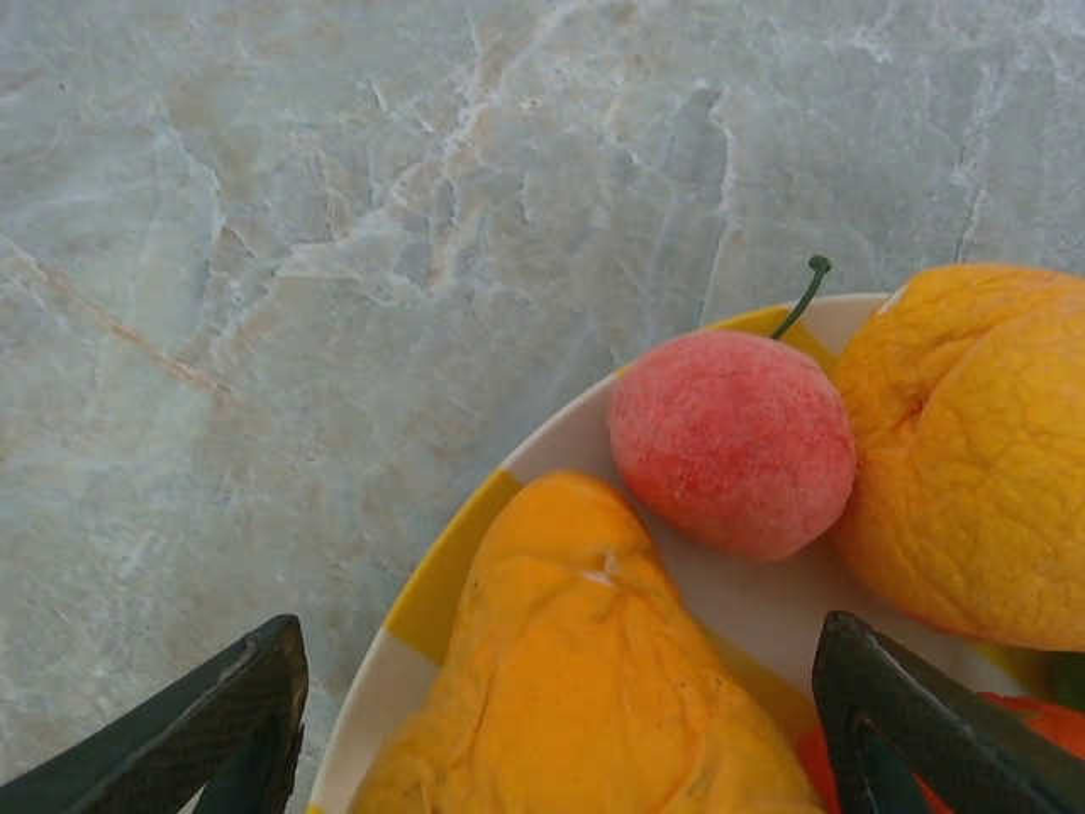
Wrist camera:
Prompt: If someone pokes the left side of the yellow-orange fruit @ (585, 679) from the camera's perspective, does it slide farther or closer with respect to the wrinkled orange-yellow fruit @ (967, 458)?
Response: Closer.

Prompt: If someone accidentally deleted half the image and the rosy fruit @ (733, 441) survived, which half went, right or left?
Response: Left.

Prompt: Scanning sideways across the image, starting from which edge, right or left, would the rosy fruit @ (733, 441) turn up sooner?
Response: Right.

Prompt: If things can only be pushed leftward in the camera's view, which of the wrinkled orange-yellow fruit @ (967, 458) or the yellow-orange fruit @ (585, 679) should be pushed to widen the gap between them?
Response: The yellow-orange fruit.

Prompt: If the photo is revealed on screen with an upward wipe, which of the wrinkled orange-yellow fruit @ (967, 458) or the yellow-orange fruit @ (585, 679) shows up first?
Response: The yellow-orange fruit.

